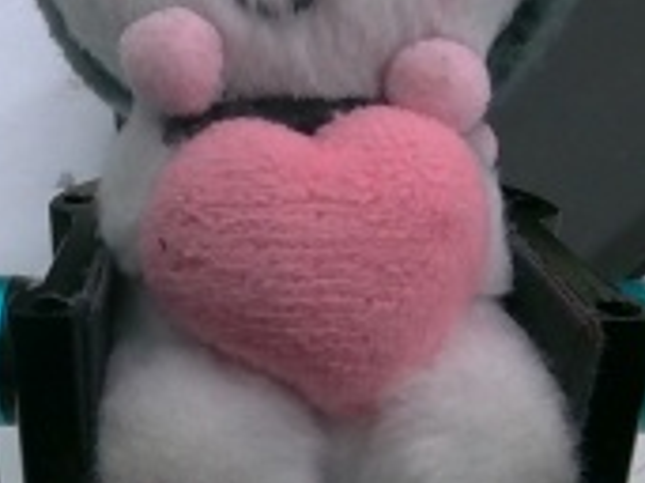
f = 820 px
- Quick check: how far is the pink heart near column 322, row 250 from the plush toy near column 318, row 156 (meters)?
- approximately 0.007 m
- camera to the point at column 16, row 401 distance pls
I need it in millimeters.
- approximately 74 mm
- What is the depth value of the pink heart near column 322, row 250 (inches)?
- approximately 2.3 in
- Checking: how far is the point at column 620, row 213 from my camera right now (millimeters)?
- approximately 250 mm
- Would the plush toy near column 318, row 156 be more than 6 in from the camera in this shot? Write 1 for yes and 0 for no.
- 0
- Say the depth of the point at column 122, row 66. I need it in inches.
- approximately 2.5 in
